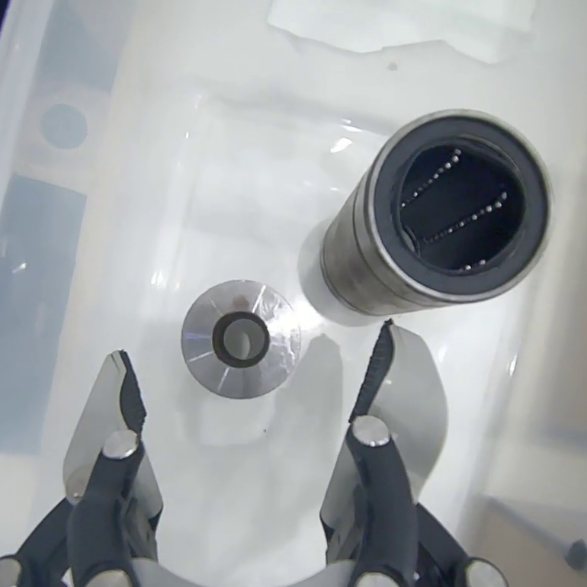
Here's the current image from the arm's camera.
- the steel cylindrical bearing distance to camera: 12 cm
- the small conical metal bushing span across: 4 cm
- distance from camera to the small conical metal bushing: 12 cm
